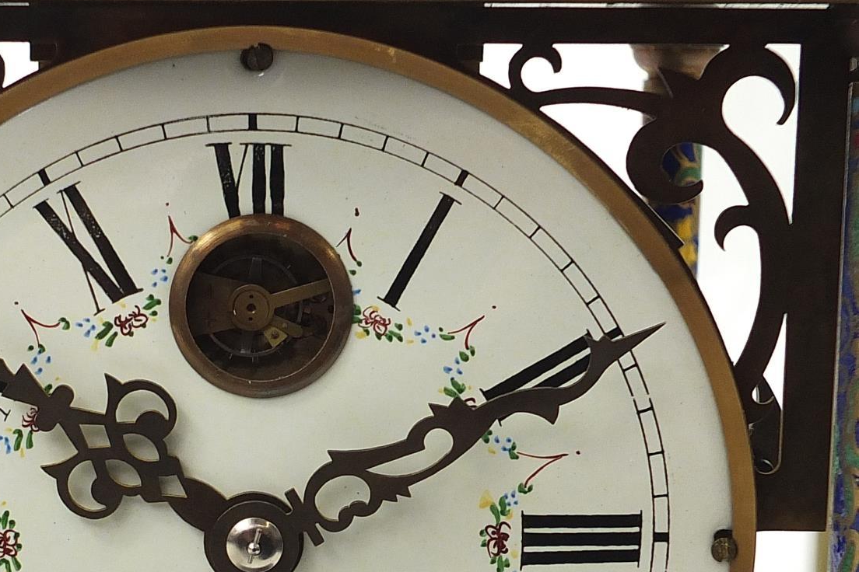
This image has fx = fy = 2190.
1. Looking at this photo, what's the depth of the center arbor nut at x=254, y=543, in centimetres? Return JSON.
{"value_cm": 32}
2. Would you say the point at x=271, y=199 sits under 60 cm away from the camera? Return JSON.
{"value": true}
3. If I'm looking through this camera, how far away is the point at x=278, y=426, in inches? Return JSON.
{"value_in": 13}
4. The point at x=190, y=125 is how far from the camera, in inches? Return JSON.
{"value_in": 13}
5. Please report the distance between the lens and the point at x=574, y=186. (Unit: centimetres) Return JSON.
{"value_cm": 32}
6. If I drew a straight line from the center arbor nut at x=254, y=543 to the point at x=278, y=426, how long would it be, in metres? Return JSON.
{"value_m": 0.02}
